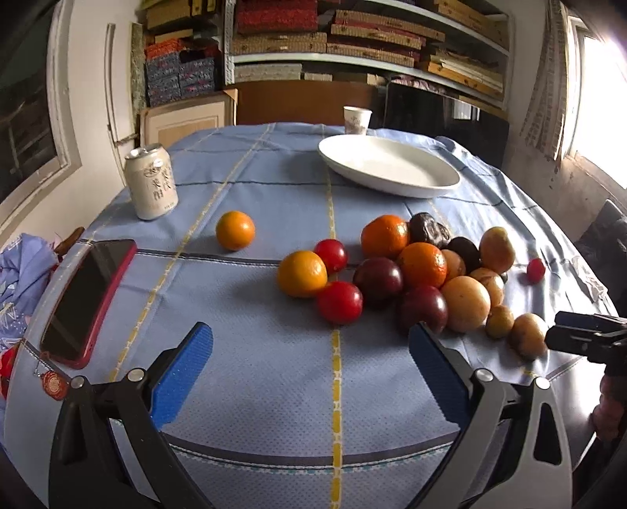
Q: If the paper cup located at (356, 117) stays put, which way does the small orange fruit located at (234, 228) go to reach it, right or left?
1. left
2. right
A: 2. right
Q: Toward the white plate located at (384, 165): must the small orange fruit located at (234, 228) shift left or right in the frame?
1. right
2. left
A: 1. right
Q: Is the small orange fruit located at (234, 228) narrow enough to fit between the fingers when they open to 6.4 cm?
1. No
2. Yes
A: 2. Yes
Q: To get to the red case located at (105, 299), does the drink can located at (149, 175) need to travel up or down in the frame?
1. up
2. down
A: 2. down
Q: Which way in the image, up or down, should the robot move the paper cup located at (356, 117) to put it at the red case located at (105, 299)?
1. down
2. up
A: 1. down
